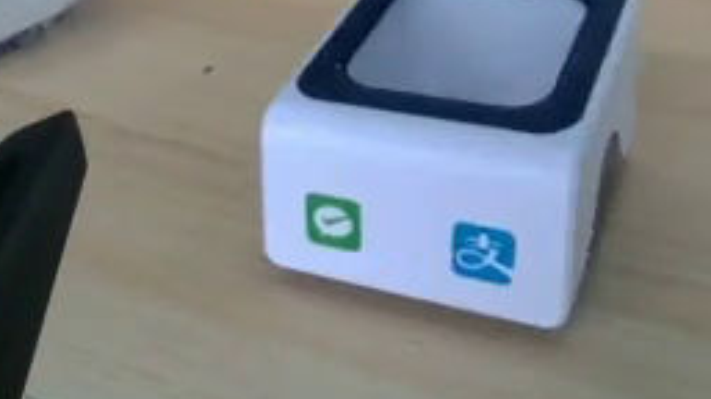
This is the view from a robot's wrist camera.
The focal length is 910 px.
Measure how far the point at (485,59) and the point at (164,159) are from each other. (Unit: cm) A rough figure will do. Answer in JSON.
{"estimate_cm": 14}
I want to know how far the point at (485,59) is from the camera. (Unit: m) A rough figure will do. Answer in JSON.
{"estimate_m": 0.27}
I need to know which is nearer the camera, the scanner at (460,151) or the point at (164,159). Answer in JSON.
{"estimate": "scanner at (460,151)"}
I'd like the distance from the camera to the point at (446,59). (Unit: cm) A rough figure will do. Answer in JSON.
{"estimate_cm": 28}
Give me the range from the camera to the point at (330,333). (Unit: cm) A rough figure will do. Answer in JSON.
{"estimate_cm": 27}
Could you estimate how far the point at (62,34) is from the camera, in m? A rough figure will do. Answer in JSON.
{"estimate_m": 0.46}
